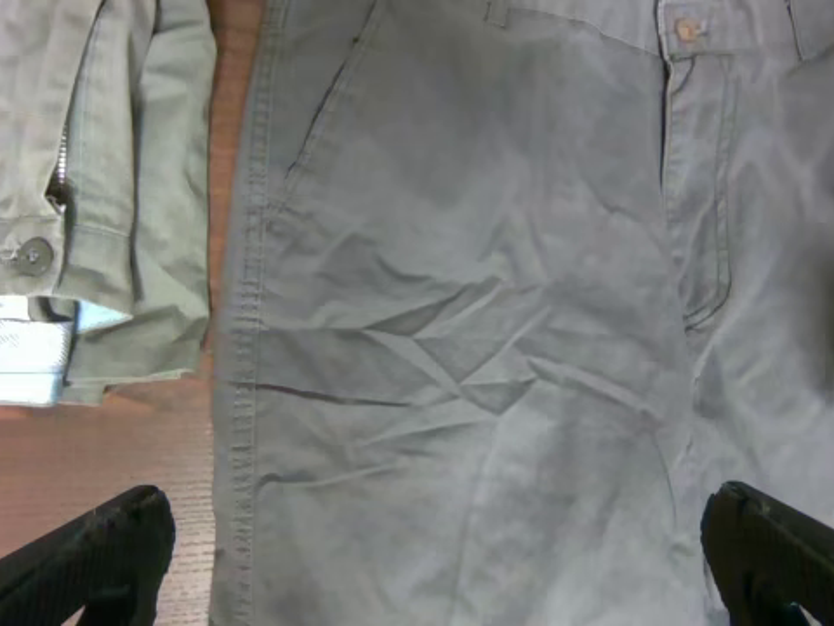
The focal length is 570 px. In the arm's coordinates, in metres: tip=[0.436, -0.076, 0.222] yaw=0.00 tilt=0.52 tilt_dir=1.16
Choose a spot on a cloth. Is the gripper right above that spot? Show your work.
Cloth: pixel (607, 253)
Spot straight below the gripper: (350, 378)
Error right in the picture ≈ 0.156 m
Error up in the picture ≈ 0.076 m
Picture right, in the arm's axes = (cos(yaw), sin(yaw)) = (cos(0.00), sin(0.00)) = (1.000, 0.000)
Picture up, in the arm's axes = (-sin(yaw), cos(yaw)) = (0.000, 1.000)
Move = error right × picture right + error up × picture up = 0.156 × (1.000, 0.000) + 0.076 × (0.000, 1.000) = (0.156, 0.076) m
Target = tip + move = (0.436, -0.076) + (0.156, 0.076) = (0.592, 0.000) m
Distance to move = √(0.156² + 0.076²) = 0.174 m
Lined up (within 0.02 m)? 0.174 ≥ 0.02, so no
